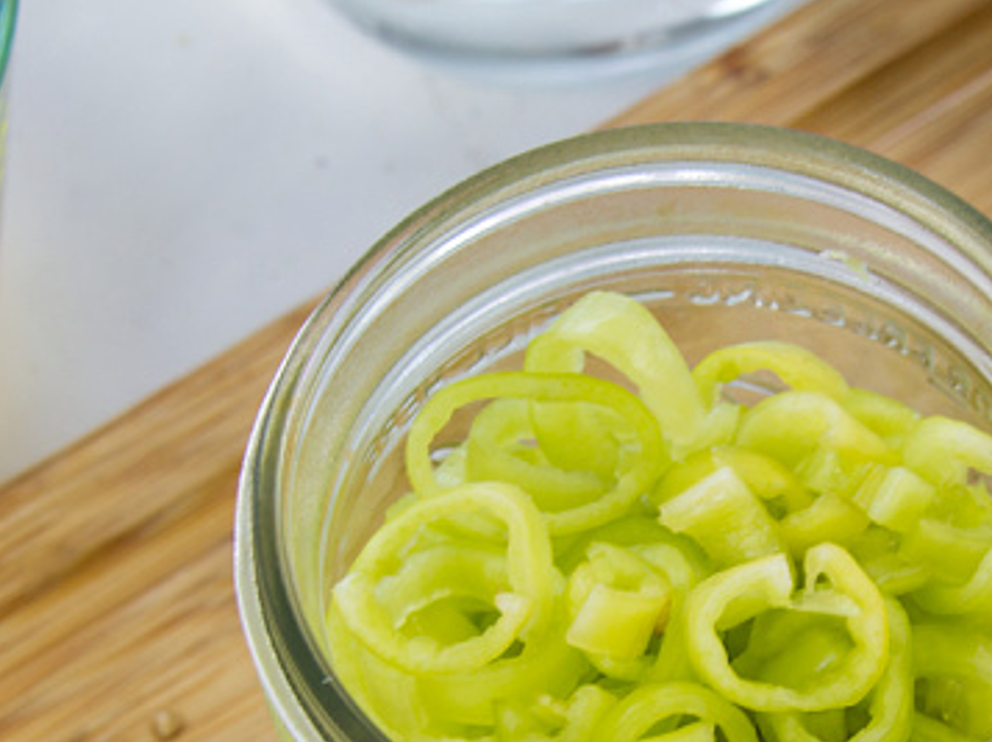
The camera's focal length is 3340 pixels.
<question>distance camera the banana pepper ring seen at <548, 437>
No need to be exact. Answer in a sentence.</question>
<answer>From where the picture was taken, the banana pepper ring seen at <548, 437> is about 0.34 m away.</answer>
